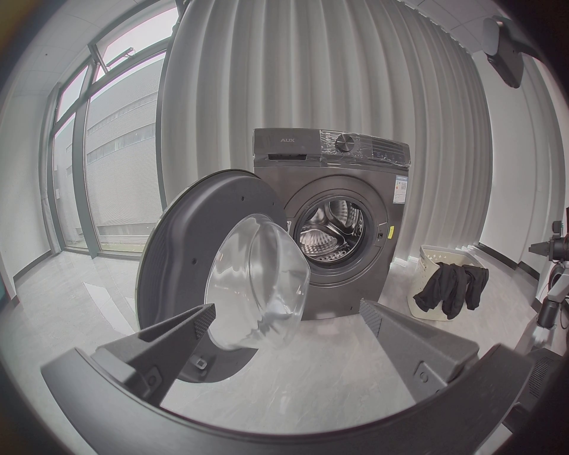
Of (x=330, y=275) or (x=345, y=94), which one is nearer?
(x=330, y=275)

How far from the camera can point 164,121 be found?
666mm

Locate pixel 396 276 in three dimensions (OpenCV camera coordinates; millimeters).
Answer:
(863, 378, 985)

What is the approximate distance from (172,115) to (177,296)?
1065 mm

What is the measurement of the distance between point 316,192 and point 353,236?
1.511 ft

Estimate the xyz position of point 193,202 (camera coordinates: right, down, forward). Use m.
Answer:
(-0.110, -0.031, 0.169)

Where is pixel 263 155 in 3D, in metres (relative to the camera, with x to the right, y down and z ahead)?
(-0.064, -0.222, 0.446)

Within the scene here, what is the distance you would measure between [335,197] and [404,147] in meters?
0.348

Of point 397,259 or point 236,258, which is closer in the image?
point 236,258

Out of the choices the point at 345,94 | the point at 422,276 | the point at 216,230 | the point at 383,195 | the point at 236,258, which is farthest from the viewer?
the point at 345,94

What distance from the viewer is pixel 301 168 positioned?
0.468 m

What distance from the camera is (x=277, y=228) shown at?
352mm

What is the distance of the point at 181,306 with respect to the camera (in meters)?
0.146

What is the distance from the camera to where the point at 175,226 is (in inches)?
5.88

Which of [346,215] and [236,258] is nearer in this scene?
[236,258]

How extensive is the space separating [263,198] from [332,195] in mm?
288

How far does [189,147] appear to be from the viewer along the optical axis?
2.468 ft

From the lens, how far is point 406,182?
491mm

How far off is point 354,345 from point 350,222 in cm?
63.6

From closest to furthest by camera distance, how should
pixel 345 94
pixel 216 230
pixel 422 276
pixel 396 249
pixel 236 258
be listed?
1. pixel 216 230
2. pixel 236 258
3. pixel 422 276
4. pixel 345 94
5. pixel 396 249

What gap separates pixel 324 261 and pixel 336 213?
29.5cm

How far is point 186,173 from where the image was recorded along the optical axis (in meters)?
0.799

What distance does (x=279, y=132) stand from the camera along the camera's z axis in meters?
0.429
